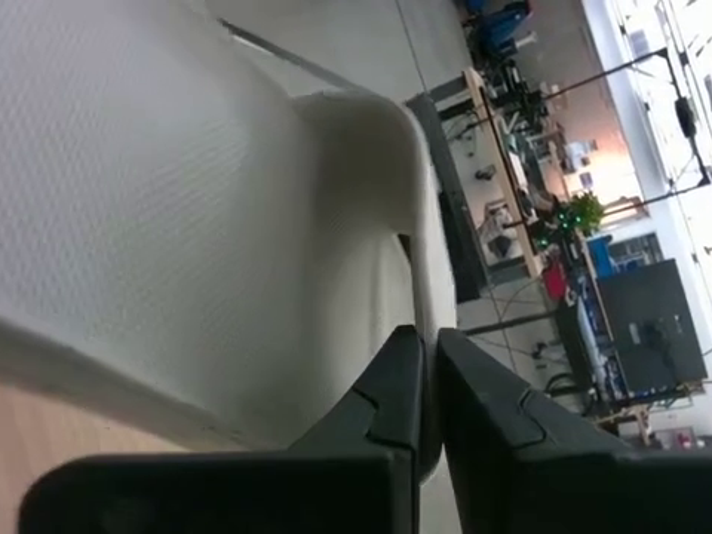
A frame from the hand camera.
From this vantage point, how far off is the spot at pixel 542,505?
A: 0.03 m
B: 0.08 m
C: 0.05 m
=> C
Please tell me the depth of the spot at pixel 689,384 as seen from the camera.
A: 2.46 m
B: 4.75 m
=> A
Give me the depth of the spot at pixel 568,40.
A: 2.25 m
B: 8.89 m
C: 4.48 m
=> C
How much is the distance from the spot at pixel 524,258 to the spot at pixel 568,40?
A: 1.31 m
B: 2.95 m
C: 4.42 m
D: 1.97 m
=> B
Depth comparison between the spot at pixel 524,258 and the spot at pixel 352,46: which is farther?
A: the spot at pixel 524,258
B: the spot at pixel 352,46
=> B
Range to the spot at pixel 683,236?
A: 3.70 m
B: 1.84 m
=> A
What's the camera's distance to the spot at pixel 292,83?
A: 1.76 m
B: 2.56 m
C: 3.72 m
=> B
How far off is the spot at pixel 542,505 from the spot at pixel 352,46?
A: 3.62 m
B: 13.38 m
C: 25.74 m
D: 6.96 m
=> A
